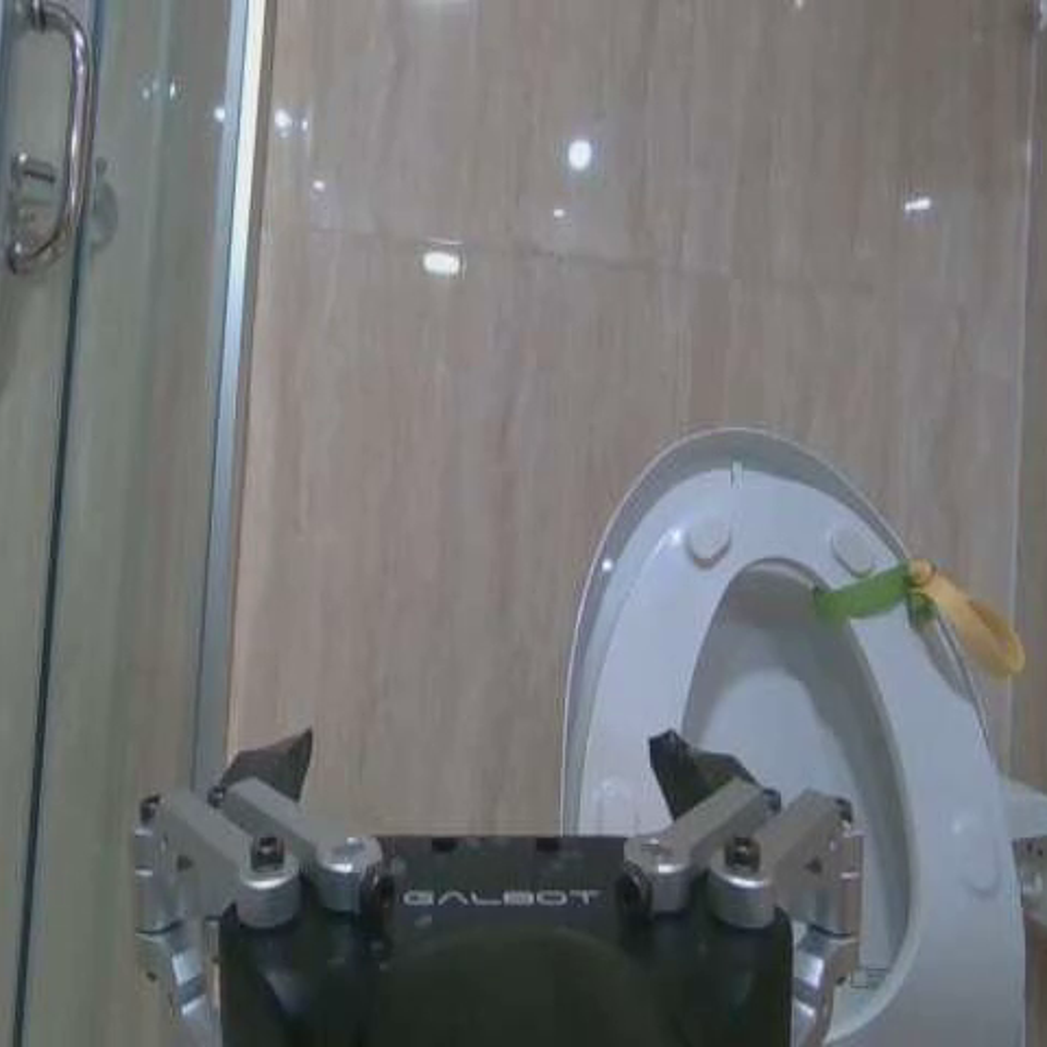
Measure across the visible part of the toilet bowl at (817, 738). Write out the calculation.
Actual size ~ 35.9 cm
Edge pixels: (566, 738), (984, 738)
Size in pixels = 984 - 566 = 418 px
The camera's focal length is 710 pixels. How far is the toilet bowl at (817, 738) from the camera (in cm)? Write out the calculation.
Depth = focal length * actual size / size in pixels = 710 * 35.9 / 418 = 61.0 cm
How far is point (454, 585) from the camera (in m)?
0.950
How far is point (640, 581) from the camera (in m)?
0.633
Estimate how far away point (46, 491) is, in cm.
59.5
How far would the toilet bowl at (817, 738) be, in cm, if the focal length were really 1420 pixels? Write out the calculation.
Depth = focal length * actual size / size in pixels = 1420 * 35.9 / 418 = 122.0 cm
